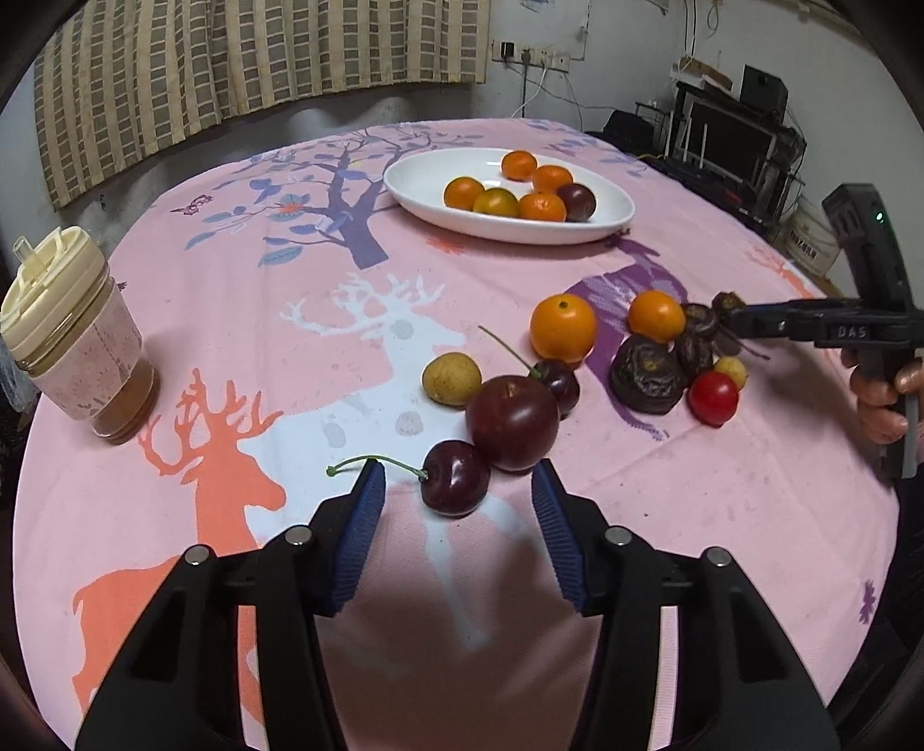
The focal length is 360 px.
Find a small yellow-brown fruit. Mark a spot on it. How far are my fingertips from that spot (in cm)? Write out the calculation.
Where the fingertips would meet: pixel (456, 472), depth ≈ 13.1 cm
Small yellow-brown fruit: pixel (451, 379), depth ≈ 16.2 cm
Forward = object depth − fingertip depth = 16.2 − 13.1 = 3.1 cm
Right of the fingertips ≈ -0.2 cm
Down from the fingertips ≈ -3.5 cm
Straight-line distance = √(forward² + right² + down²) = √(3.1² + (-0.2)² + (-3.5)²) = 4.7 cm
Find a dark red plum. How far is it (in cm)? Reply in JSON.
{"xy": [513, 423], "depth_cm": 13.2}
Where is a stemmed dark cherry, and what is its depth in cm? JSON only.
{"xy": [455, 486], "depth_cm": 12.6}
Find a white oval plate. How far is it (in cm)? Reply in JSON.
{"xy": [613, 223], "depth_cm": 24.9}
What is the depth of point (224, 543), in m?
0.12
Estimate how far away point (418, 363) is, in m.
0.19
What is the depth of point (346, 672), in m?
0.09
